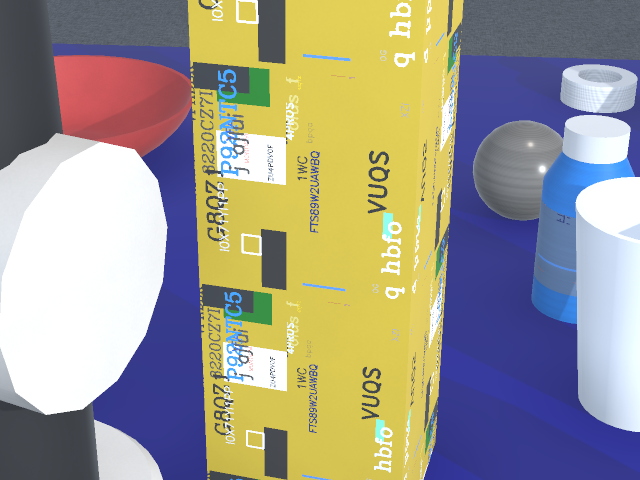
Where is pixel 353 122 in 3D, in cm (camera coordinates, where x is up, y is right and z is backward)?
(3.5, 1.0, -35.3)

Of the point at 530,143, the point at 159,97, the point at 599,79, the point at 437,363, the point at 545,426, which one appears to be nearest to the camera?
the point at 437,363

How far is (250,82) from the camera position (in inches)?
14.04

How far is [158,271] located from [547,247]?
25.1 cm

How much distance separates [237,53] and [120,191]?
5.5 cm

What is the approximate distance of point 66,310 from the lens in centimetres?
33.1

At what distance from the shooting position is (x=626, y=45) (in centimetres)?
383.6

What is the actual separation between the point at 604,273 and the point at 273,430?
0.486 feet

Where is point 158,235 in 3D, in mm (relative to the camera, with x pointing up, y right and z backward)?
(1, -51, -368)

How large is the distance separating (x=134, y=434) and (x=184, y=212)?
21.8cm

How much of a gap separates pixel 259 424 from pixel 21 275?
0.426 ft

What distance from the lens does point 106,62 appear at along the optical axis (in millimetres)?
814

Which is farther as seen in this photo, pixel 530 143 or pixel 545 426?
pixel 530 143

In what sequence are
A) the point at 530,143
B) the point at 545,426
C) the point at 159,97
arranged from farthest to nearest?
the point at 159,97 → the point at 530,143 → the point at 545,426

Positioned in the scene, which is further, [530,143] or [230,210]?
[530,143]

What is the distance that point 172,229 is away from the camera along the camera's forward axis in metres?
0.66

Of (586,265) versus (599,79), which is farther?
(599,79)

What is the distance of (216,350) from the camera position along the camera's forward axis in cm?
40.3

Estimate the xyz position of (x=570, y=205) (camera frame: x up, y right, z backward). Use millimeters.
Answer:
(16, 117, -547)

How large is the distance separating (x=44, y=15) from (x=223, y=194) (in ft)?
0.28

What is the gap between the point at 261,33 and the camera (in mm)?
349

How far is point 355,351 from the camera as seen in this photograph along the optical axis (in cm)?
38.8

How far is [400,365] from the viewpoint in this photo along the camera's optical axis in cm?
38.5
